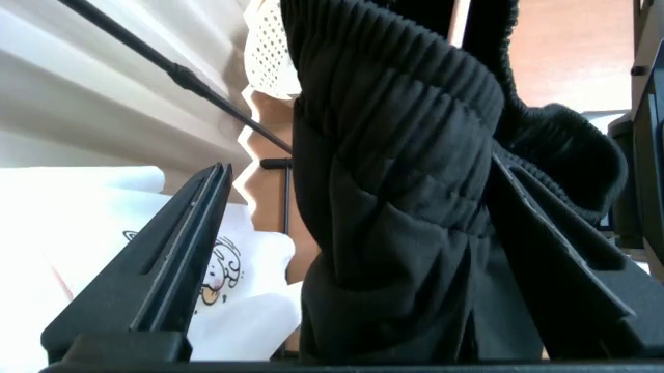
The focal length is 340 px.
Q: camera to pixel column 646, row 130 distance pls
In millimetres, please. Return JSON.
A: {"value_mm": 343}
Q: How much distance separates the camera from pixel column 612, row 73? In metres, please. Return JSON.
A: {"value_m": 1.132}
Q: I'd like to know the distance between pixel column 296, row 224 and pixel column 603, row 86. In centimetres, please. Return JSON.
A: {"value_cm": 119.6}
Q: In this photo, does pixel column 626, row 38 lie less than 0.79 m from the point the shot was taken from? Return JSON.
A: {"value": false}
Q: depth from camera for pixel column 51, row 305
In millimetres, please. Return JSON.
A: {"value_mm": 383}
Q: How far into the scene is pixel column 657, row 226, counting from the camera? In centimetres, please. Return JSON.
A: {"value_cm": 33.0}
